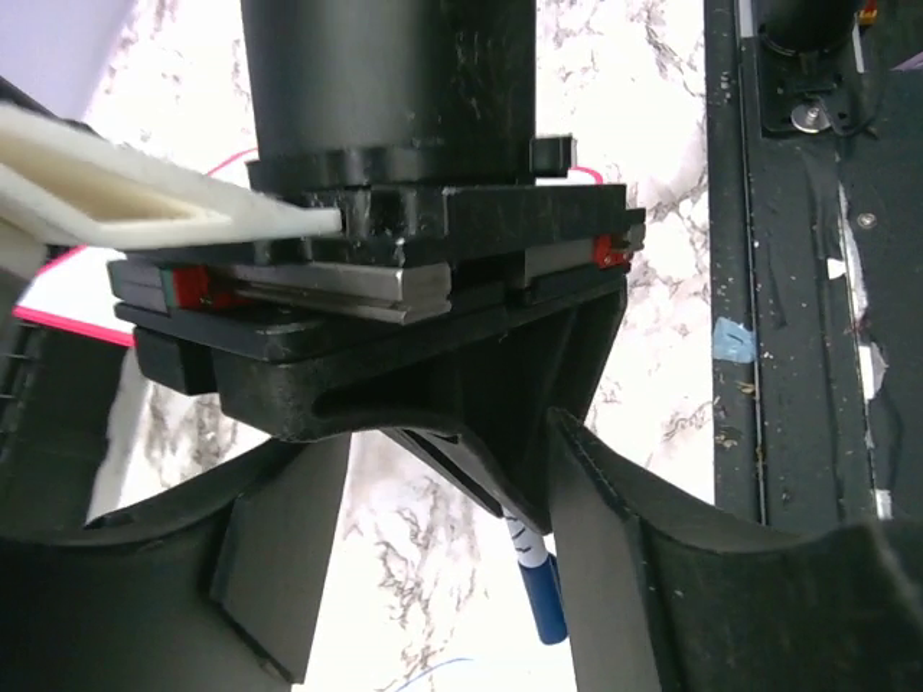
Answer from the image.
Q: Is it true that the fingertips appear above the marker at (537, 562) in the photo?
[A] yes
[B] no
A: A
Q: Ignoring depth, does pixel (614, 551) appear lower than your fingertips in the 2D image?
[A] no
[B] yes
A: B
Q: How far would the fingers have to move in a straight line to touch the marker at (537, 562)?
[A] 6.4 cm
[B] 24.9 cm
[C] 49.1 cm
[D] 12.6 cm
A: A
